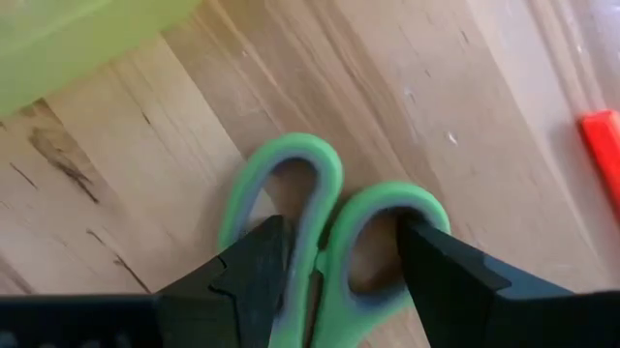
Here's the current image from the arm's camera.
**Question:** Is the separation between the spot at pixel x=87, y=17 and the camera under 0.2 m?
**Answer:** yes

**Question:** Which is nearer to us in this shot, the spot at pixel x=485, y=260 or the spot at pixel x=306, y=312?
**Answer:** the spot at pixel x=485, y=260

**Question:** Figure out the depth difference between the spot at pixel x=359, y=192 and the closer spot at pixel x=462, y=302
I need it in metres.
**Answer:** 0.040 m

**Question:** How far into the scene is the spot at pixel x=234, y=143, counting from the camera? I need it in metres.
**Answer:** 0.105 m

**Question:** How far is the spot at pixel x=214, y=208 from me, looking through this camera? I need it in metres.
**Answer:** 0.109 m

